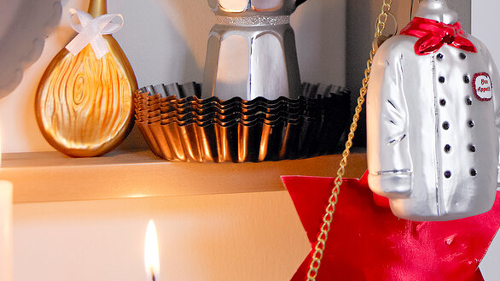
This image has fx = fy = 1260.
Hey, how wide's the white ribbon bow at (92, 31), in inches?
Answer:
About 0.9 inches, judging by the image.
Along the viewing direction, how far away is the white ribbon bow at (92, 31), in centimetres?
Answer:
Its depth is about 57.5 centimetres.
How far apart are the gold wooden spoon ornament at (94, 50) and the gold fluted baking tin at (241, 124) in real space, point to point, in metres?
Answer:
It comes to 0.086 metres.
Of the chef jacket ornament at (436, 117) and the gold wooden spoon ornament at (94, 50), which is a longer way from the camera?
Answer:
The gold wooden spoon ornament is further.
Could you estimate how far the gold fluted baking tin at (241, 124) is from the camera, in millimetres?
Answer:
Around 534 millimetres.
